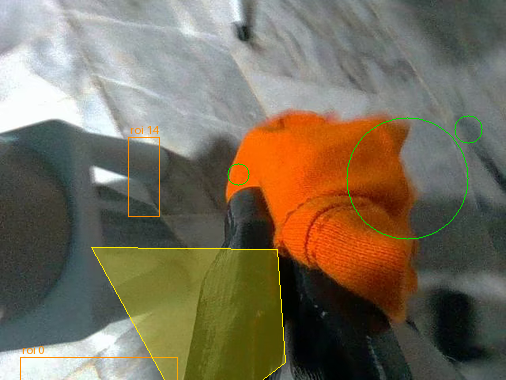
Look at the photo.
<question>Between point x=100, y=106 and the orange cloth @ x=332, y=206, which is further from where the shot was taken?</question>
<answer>point x=100, y=106</answer>
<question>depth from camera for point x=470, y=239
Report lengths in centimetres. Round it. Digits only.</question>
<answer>63</answer>
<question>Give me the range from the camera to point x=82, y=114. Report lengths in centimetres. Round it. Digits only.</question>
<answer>74</answer>
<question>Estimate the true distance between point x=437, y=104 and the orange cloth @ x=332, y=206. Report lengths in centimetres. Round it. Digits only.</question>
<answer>71</answer>
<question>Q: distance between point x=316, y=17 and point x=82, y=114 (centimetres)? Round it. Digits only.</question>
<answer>57</answer>
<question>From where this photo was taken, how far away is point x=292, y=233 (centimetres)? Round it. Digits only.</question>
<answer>6</answer>
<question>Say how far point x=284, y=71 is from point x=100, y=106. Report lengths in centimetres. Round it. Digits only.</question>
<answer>43</answer>
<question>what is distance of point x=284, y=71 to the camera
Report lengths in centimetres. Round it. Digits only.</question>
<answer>69</answer>
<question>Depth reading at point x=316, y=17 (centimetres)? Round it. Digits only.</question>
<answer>69</answer>
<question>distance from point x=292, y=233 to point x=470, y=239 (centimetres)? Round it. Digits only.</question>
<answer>71</answer>
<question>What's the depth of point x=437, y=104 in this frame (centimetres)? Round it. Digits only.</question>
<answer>65</answer>
